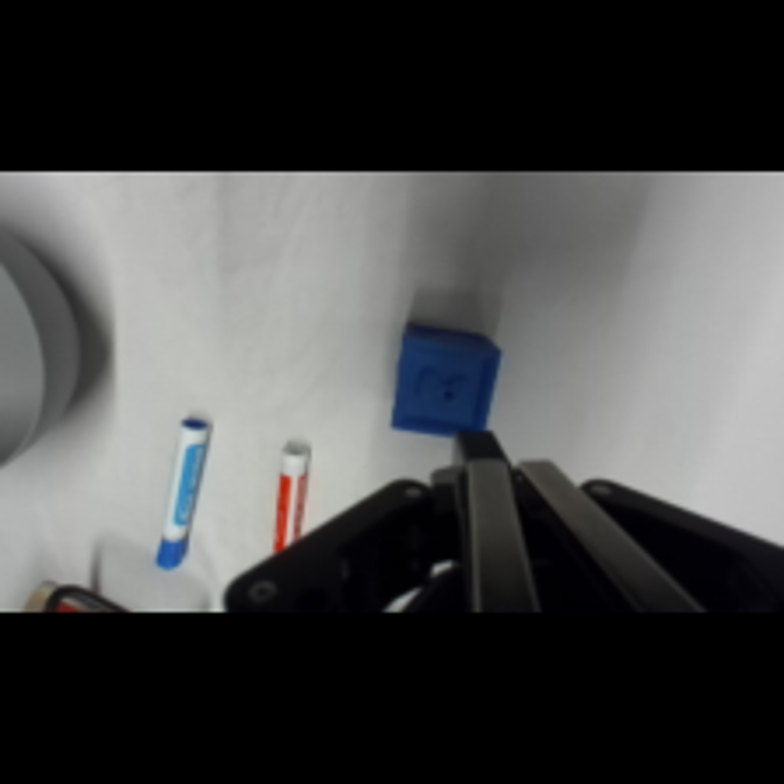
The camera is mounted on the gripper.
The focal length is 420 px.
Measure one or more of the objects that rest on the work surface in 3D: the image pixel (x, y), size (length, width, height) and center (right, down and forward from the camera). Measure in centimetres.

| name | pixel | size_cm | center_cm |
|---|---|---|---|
| blue cube | [446, 376] | [5.7, 5.2, 5.0] | [3.0, -0.9, 25.5] |
| blue marker | [194, 442] | [11.9, 1.9, 1.5] | [-14.8, 7.4, 30.5] |

